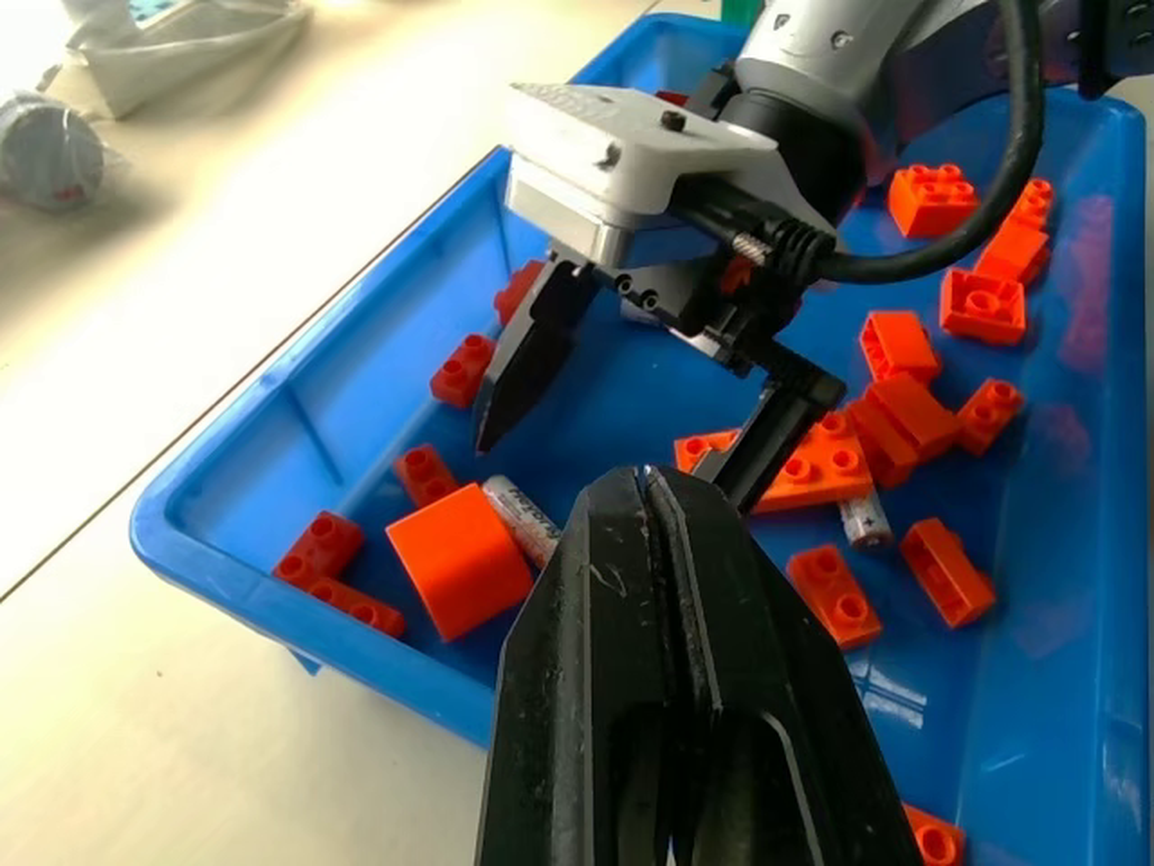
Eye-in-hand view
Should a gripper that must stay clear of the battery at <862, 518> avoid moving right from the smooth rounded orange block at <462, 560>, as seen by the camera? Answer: yes
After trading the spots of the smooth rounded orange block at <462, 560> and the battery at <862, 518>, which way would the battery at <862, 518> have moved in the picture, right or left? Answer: left
